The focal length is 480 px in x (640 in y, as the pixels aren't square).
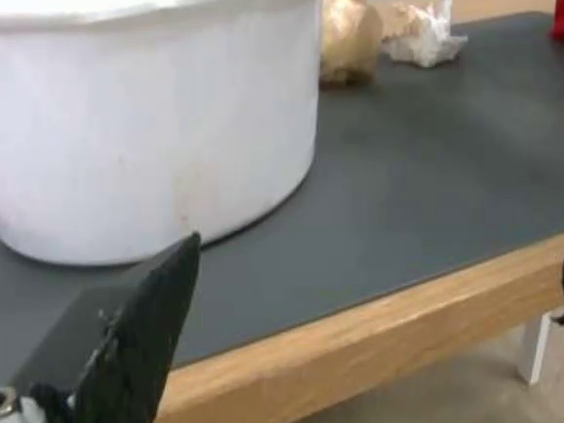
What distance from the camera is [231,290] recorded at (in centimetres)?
21.1

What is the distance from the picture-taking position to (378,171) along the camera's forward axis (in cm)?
29.0

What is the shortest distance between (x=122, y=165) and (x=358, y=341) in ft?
0.374

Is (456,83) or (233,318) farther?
(456,83)

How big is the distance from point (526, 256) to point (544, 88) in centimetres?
22.1

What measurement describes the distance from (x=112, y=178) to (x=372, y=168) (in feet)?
0.494

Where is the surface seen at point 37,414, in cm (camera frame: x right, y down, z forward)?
(-3.8, 2.4, 7.8)

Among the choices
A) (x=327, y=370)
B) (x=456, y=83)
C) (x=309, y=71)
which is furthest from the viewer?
(x=456, y=83)

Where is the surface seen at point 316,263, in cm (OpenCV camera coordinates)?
(1.7, 1.8, 22.1)

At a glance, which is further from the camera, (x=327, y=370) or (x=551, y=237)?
(x=551, y=237)

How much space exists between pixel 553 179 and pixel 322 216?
13.5 cm

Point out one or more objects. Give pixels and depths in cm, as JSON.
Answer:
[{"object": "bowl", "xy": [119, 96], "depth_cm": 19.9}]

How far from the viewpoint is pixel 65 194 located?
0.708ft

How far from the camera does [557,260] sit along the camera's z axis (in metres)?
0.203

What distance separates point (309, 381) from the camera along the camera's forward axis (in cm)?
17.8

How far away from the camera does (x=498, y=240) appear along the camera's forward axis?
218 millimetres

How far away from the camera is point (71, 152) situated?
8.15 inches

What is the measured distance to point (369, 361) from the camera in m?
0.184
